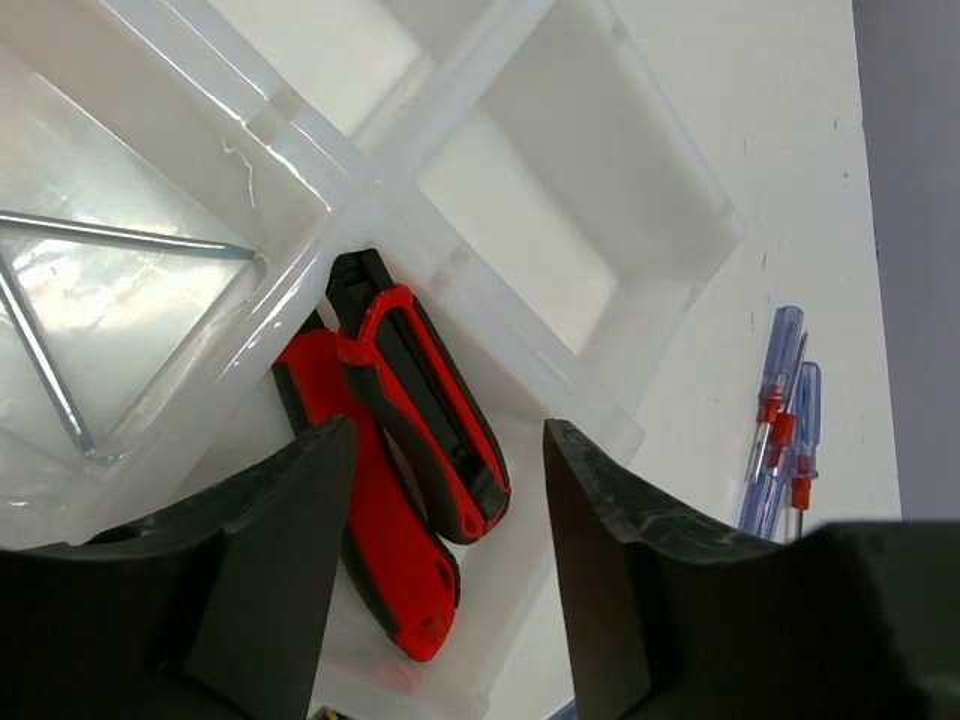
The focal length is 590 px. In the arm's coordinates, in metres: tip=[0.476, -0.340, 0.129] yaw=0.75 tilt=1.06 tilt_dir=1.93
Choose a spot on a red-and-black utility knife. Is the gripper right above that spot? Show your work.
Red-and-black utility knife: pixel (401, 374)
Where the gripper would land: (373, 425)
Error right in the image ≈ 0.005 m
Error up in the image ≈ 0.016 m
Image right, in the arm's axes = (cos(yaw), sin(yaw)) = (cos(0.75), sin(0.75)) = (0.732, 0.682)
Image up, in the arm's axes = (-sin(yaw), cos(yaw)) = (-0.682, 0.732)
Move = error right × image right + error up × image up = 0.005 × (0.732, 0.682) + 0.016 × (-0.682, 0.732) = (-0.007, 0.015) m
Goal = tip + move = (0.476, -0.340) + (-0.007, 0.015) = (0.469, -0.325) m
Length of the move = √((-0.007)² + 0.015²) = 0.017 m
Lined up (within 0.02 m)? 0.017 < 0.02, so yes
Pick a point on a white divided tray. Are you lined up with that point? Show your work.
White divided tray: pixel (498, 143)
Where the gripper would land: (373, 425)
Error right in the image ≈ 0.085 m
Error up in the image ≈ 0.130 m
Image right, in the arm's axes = (cos(yaw), sin(yaw)) = (cos(0.75), sin(0.75)) = (0.732, 0.682)
Image up, in the arm's axes = (-sin(yaw), cos(yaw)) = (-0.682, 0.732)
Move = error right × image right + error up × image up = 0.085 × (0.732, 0.682) + 0.130 × (-0.682, 0.732) = (-0.026, 0.153) m
Goal = tip + move = (0.476, -0.340) + (-0.026, 0.153) = (0.450, -0.187) m
Length of the move = √((-0.026)² + 0.153²) = 0.155 m
Lined up (within 0.02 m)? 0.155 ≥ 0.02, so no
